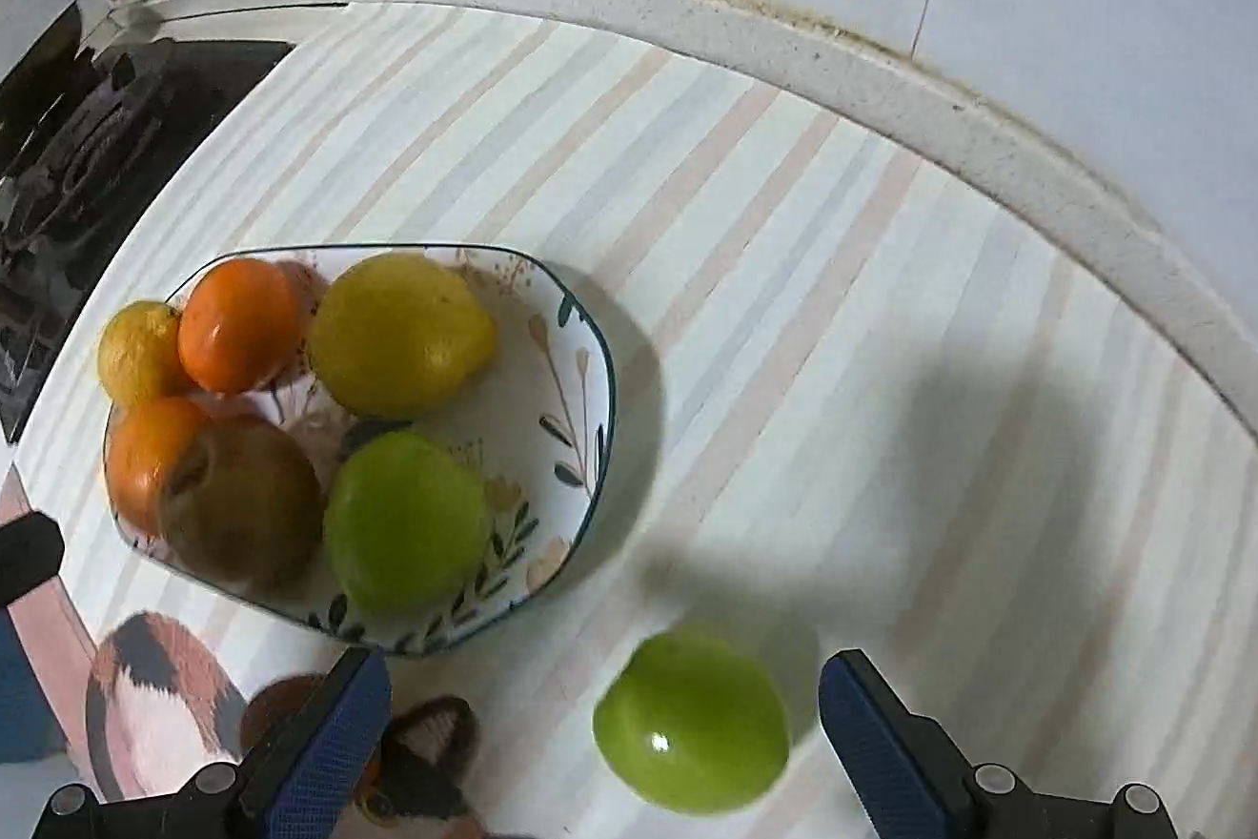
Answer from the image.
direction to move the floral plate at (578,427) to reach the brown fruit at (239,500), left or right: left
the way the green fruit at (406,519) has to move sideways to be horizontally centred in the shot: right.
